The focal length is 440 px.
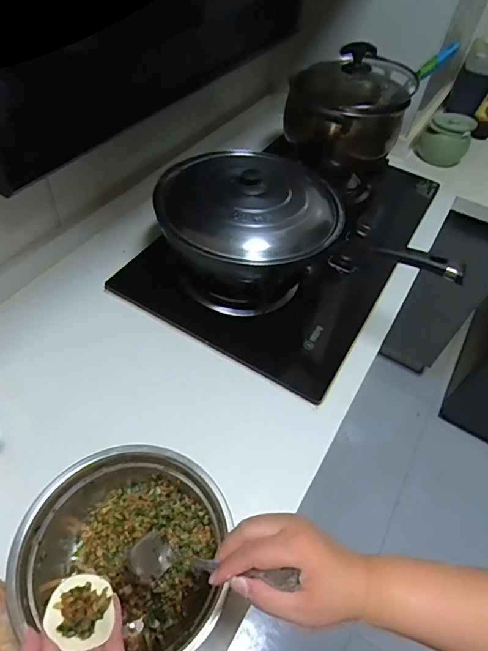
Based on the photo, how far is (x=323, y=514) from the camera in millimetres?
1670

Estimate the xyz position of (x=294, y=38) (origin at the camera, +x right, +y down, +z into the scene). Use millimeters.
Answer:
(130, -739, 1130)

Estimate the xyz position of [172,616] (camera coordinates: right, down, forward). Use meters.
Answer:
(-0.081, 0.326, 0.493)

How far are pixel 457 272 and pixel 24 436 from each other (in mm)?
636

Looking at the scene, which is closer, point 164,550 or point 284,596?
point 284,596

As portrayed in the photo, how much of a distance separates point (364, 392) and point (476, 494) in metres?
0.515

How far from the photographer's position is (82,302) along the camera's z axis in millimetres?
762

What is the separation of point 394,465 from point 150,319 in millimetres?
1238

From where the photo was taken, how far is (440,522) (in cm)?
156.3

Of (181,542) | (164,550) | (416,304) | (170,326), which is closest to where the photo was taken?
(164,550)

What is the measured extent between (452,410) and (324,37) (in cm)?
143.6

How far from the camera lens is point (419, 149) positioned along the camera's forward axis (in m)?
1.207

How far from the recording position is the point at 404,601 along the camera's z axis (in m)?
0.338

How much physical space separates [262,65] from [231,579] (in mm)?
1202

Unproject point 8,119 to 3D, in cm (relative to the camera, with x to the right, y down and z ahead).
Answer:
(-31.3, -27.4, 58.4)

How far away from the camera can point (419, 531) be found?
1.595m

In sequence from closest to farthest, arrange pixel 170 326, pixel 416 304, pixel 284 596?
1. pixel 284 596
2. pixel 170 326
3. pixel 416 304

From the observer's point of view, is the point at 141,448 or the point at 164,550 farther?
the point at 141,448

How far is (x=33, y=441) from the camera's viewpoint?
61.4 centimetres

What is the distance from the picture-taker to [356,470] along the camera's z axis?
5.430 feet

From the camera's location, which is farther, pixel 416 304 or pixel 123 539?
pixel 416 304

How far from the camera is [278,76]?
120.8 cm

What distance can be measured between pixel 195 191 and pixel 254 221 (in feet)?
0.378
